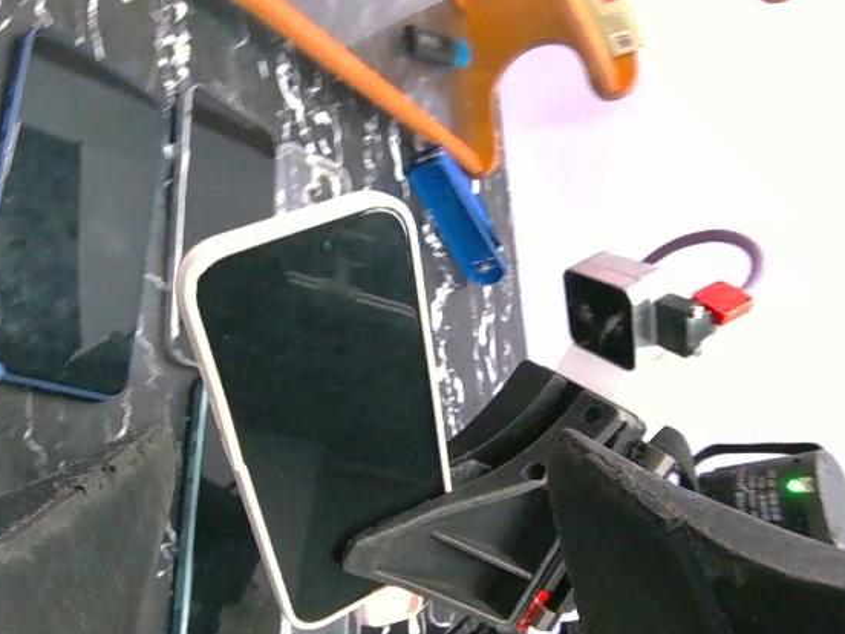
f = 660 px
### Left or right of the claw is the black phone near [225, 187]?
left

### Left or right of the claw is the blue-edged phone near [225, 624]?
left

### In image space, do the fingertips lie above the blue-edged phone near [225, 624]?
Yes.

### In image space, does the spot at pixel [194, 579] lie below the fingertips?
Yes.

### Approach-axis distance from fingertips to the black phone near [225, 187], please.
21.6 cm from the fingertips.

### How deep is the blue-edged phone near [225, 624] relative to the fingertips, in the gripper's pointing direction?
Looks like 2.8 cm.

